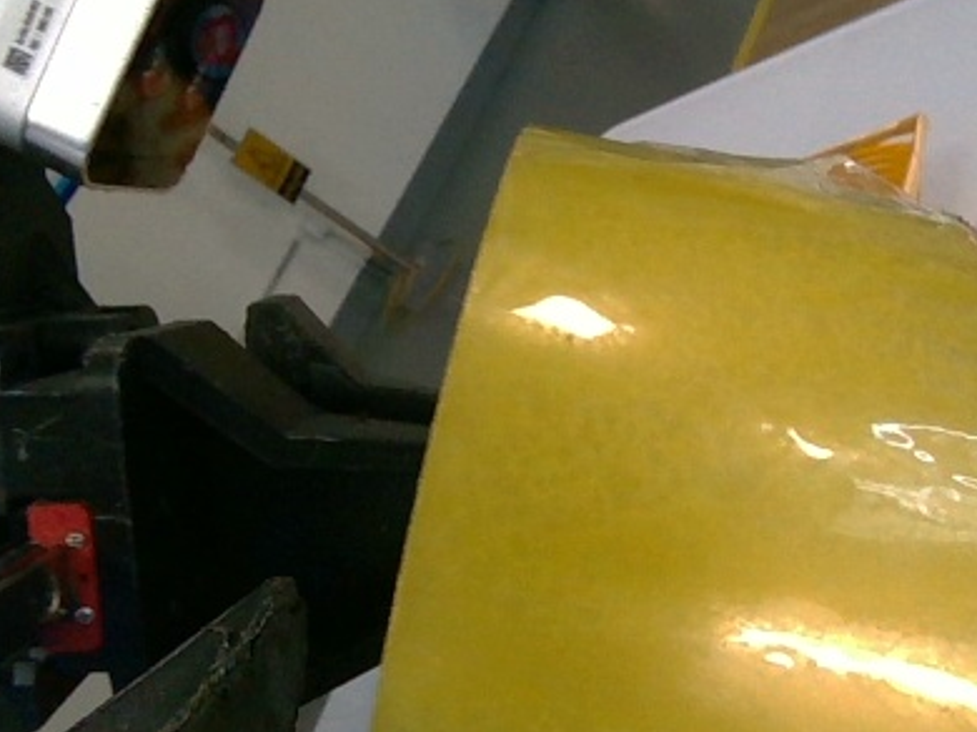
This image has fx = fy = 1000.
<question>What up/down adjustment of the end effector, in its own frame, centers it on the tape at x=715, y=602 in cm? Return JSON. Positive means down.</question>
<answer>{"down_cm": -2.0}</answer>
